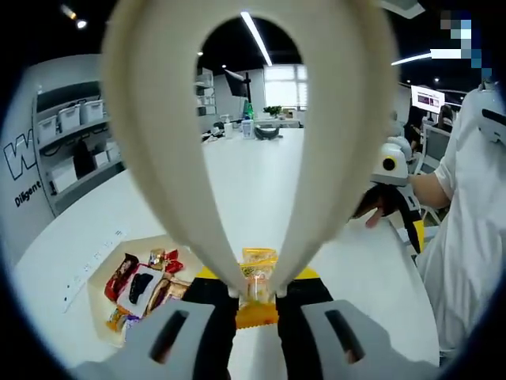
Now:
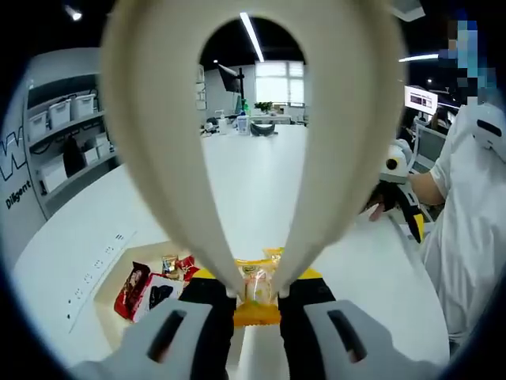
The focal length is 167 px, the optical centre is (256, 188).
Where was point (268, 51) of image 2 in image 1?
[275, 54]
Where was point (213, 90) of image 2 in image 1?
[221, 95]
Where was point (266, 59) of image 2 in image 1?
[274, 63]
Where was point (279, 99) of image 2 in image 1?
[288, 103]
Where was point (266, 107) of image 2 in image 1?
[275, 111]
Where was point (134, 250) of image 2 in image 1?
[128, 243]
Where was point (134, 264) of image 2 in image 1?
[126, 255]
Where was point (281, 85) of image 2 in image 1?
[290, 89]
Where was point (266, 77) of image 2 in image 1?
[275, 82]
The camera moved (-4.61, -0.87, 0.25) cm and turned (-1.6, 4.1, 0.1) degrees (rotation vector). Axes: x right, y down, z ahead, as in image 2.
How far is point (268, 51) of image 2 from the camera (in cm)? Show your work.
Match in image 1: (275, 54)
Lens distortion: too large to triangulate
Depth by eye ≈ 351.7 cm
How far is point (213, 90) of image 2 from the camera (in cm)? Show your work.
Match in image 1: (221, 95)
Lens distortion: too large to triangulate
Depth by eye ≈ 378.7 cm
